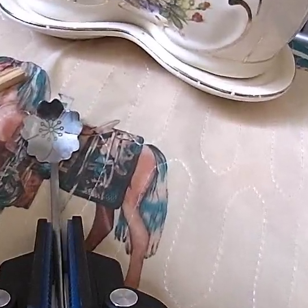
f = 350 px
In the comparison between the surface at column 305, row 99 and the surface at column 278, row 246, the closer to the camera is the surface at column 278, row 246.
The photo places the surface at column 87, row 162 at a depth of 14.8cm.
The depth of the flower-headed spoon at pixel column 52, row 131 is 15.2cm.
